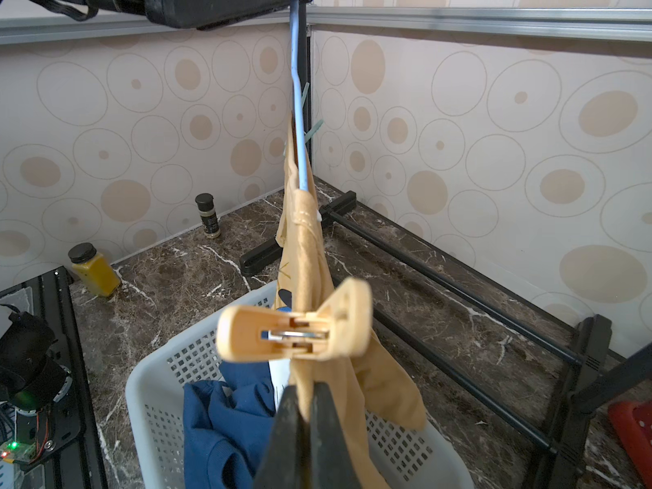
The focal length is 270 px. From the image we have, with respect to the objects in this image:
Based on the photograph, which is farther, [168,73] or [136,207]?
[136,207]

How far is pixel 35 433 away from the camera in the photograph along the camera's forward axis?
35.4cm

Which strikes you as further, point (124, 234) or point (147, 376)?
point (124, 234)

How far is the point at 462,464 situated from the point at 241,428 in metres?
0.226

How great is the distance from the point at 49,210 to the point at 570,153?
38.79 inches

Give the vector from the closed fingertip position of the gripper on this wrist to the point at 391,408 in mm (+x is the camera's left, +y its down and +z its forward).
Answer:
(-79, 122, 220)

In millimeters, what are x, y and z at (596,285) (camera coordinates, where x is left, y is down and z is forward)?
(-476, 67, 520)

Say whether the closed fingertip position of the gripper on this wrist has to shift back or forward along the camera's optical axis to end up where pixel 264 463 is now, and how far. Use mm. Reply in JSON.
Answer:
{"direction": "back", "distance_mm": 34}

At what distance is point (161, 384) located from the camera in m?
0.360

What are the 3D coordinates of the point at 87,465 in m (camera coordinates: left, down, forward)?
(0.327, 0.282, 0.351)

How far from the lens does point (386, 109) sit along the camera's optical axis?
676mm

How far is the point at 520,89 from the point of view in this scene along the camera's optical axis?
1.576ft

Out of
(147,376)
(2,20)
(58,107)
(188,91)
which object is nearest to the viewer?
(147,376)

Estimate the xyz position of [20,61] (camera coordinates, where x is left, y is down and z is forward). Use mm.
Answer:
(516, -288, 420)

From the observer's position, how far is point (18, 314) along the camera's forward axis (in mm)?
340

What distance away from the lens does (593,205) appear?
47.9cm

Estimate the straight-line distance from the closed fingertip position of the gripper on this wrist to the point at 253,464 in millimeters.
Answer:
214

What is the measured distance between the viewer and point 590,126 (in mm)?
441

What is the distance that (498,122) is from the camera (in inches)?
20.61

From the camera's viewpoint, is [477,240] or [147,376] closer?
[147,376]

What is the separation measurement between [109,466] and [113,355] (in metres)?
0.168

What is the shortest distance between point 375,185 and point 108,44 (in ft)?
2.173

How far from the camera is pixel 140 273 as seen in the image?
0.595 m

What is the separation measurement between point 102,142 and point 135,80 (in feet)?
0.462

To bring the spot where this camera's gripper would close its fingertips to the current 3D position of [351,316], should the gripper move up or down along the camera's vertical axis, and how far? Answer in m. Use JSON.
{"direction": "up", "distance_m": 0.032}

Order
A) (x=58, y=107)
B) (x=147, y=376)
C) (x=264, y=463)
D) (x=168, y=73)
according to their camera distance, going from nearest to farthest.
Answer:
1. (x=264, y=463)
2. (x=147, y=376)
3. (x=58, y=107)
4. (x=168, y=73)

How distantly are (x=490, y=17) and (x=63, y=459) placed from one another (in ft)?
2.859
